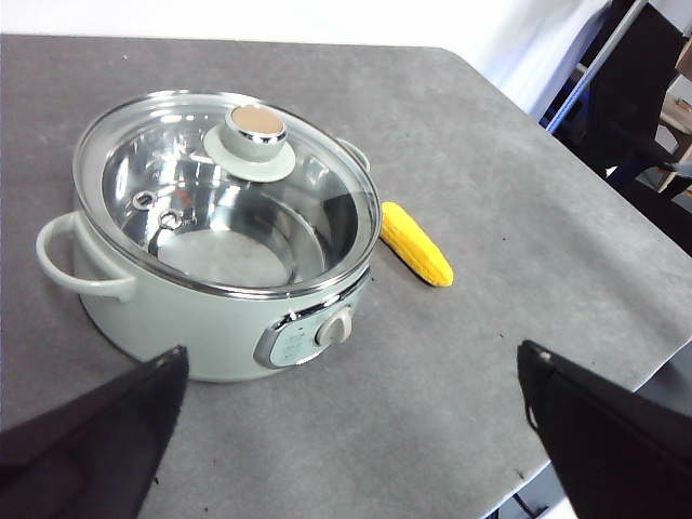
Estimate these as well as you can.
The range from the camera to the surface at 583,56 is 1.592 meters.
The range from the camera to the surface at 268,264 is 0.499 meters.
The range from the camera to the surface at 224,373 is 0.382 meters.
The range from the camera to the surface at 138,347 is 0.372 meters.
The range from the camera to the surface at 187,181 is 0.469 meters.
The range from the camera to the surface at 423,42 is 1.112 meters.
